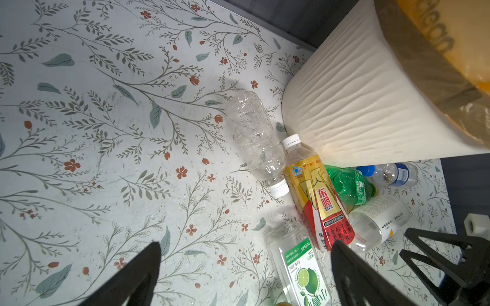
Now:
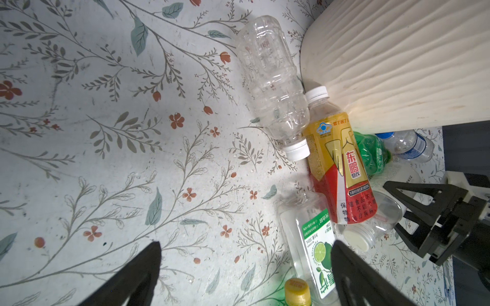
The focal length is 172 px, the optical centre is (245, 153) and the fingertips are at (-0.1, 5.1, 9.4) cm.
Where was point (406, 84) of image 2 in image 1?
[356, 135]
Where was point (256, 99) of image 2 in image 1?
[244, 148]
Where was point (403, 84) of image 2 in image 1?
[353, 135]
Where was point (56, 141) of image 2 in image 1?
[99, 196]
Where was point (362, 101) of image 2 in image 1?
[330, 145]
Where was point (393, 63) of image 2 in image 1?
[343, 120]
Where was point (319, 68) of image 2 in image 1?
[295, 118]
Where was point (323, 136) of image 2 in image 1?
[297, 177]
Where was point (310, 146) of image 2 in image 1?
[289, 184]
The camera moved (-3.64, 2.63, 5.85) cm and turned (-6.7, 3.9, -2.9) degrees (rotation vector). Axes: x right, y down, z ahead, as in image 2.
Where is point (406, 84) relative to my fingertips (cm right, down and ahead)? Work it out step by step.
Match in image 1: (356, 135)
Lens distortion: small
Corrected for the turn = (356, 135) rotated by (6.7, -3.9, 2.9) degrees = (343, 121)
Shift in x = 343 − 406 = -63 px
Pixels from centre = 343 − 245 = 98 px
Depth = (focal length × move right − pixels from centre × move ahead) / shift = (172 × (-3.64) − 98 × 5.85) / (-63) = (-626.08 − 573.3) / (-63) = -1199.38 / (-63) = 19.0 cm
Right of the camera ≈ 17.9 cm
Down from the camera ≈ -7.1 cm
From the fingertips = (right, down, depth) − fingertips = (17.9, -7.1, 19.0) − (-0.1, 5.1, 9.4) = (18.0, -12.2, 9.6) cm
Would the fingertips close on that exact spot? no
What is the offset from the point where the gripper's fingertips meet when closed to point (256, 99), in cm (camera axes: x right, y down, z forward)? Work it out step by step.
Match in image 1: (244, 148)
Lens distortion: small, but non-square pixels can throw off triangulation
Estimated depth ≈ 22.1 cm
Right of the camera ≈ 1.5 cm
Down from the camera ≈ -6.4 cm
From the fingertips = (right, down, depth) − fingertips = (1.5, -6.4, 22.1) − (-0.1, 5.1, 9.4) = (1.6, -11.5, 12.7) cm
Would the fingertips close on that exact spot? no
